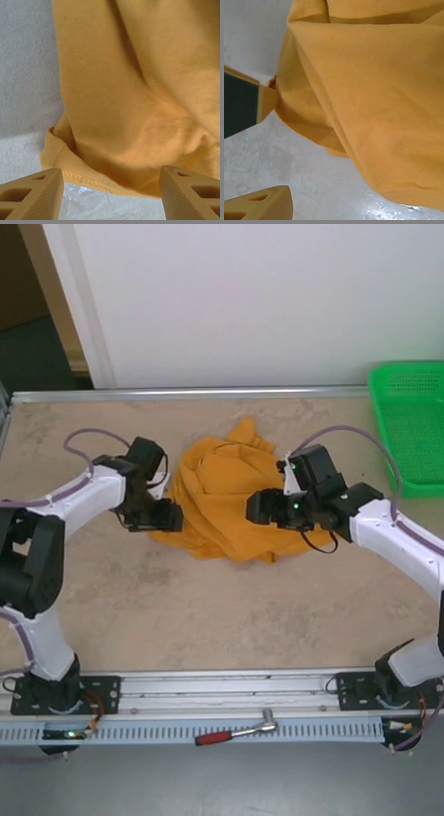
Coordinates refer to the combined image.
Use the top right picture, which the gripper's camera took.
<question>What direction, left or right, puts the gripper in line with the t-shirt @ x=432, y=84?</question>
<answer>right</answer>
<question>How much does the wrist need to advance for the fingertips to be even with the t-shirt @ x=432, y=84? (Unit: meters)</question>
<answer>0.078</answer>
